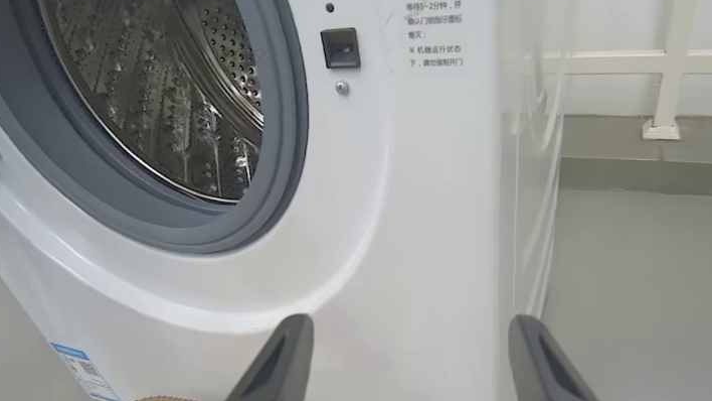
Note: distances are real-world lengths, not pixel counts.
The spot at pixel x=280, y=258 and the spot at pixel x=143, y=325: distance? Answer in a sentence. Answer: Going straight from the spot at pixel x=280, y=258 to the spot at pixel x=143, y=325 covers 8.6 inches.
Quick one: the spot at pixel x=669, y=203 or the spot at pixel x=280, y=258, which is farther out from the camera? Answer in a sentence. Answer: Of the spot at pixel x=280, y=258 and the spot at pixel x=669, y=203, the more distant from the viewpoint is the spot at pixel x=669, y=203.
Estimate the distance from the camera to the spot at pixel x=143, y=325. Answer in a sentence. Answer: The spot at pixel x=143, y=325 lies at roughly 21.5 inches from the camera.
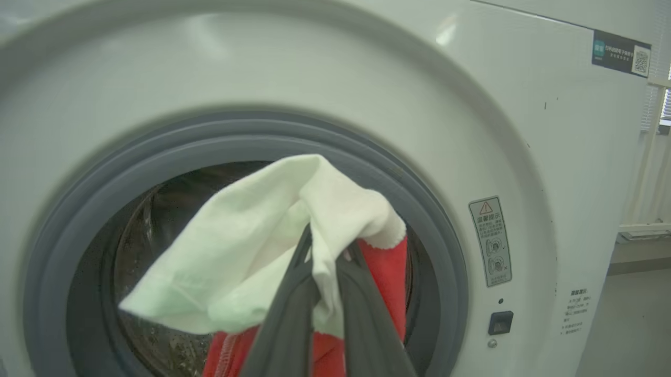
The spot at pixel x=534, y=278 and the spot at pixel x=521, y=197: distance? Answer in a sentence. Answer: Going straight from the spot at pixel x=534, y=278 to the spot at pixel x=521, y=197 covers 2.8 inches.
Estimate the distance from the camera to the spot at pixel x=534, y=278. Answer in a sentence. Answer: The spot at pixel x=534, y=278 lies at roughly 7.8 inches from the camera.
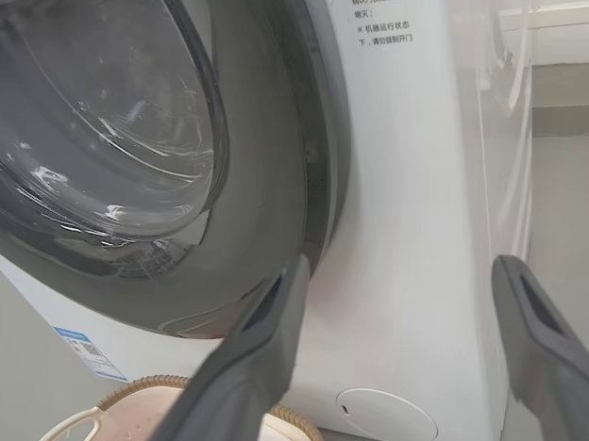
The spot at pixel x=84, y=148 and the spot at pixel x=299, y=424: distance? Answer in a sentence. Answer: Going straight from the spot at pixel x=84, y=148 to the spot at pixel x=299, y=424 covers 13.6 inches.
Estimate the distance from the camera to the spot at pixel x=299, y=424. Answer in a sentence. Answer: The spot at pixel x=299, y=424 lies at roughly 17.6 inches from the camera.
